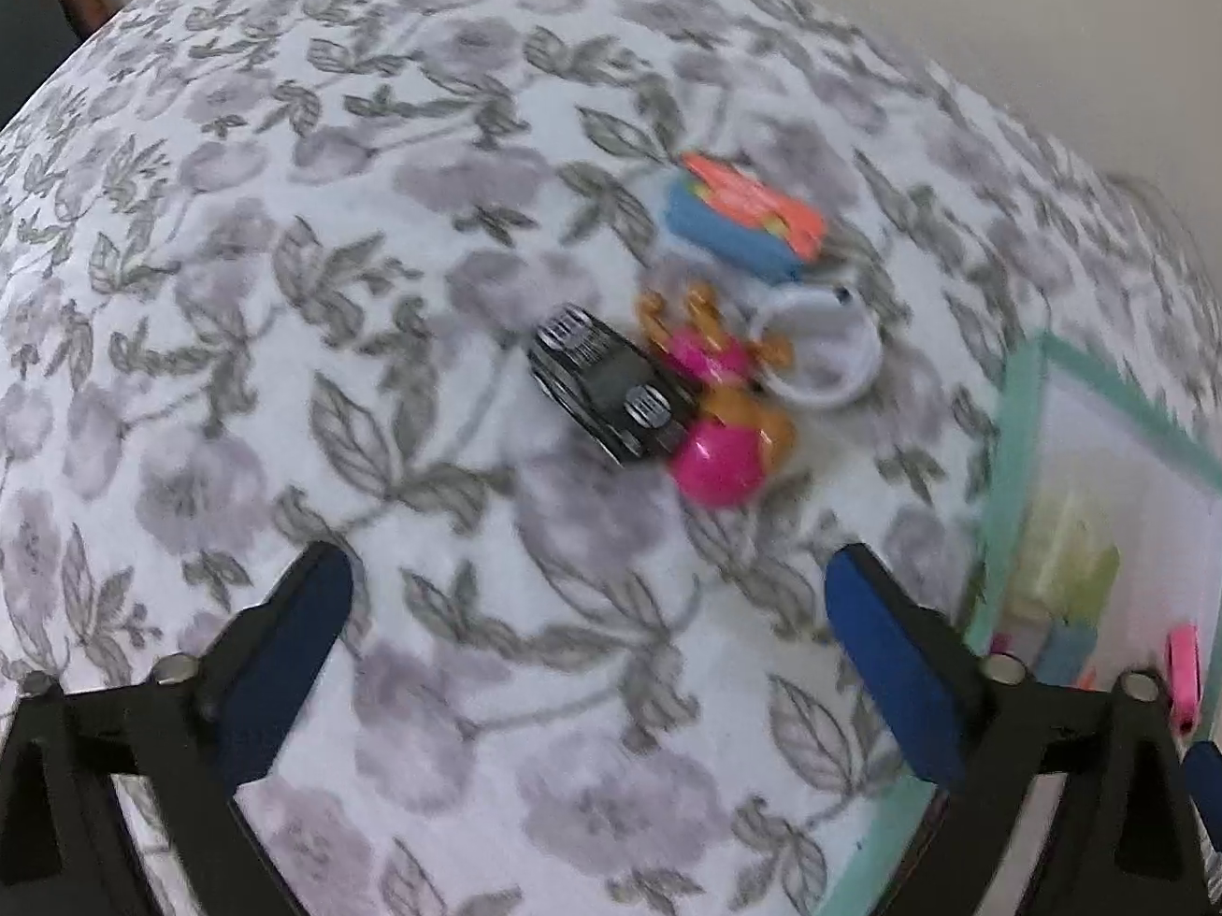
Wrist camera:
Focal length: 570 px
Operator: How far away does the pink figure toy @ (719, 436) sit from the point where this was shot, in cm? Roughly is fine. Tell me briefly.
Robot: The distance from the camera to the pink figure toy @ (719, 436) is 18 centimeters.
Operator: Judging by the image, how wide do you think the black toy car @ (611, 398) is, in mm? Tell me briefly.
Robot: To fit around the black toy car @ (611, 398), the fingers should spread 32 millimeters.
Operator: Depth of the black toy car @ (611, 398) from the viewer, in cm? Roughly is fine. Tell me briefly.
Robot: Relative to the camera, the black toy car @ (611, 398) sits at a depth of 18 centimeters.
